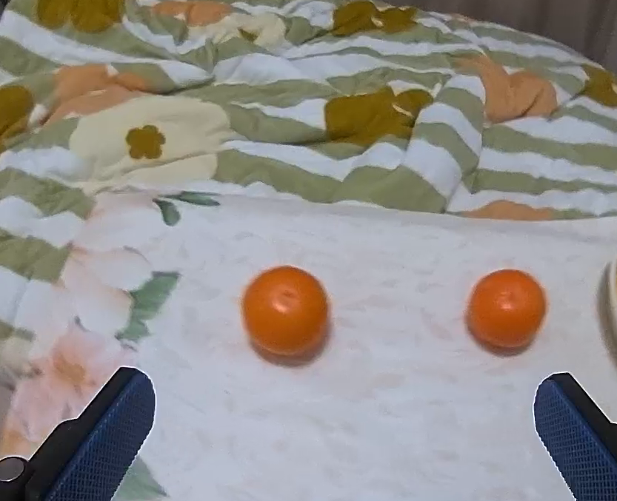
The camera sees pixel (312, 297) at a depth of 0.288 m.
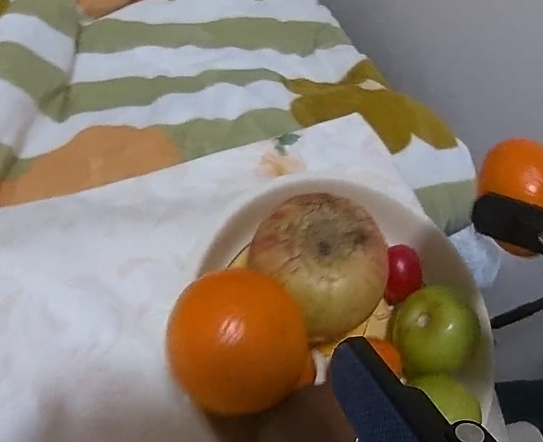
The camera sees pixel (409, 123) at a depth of 0.527 m.
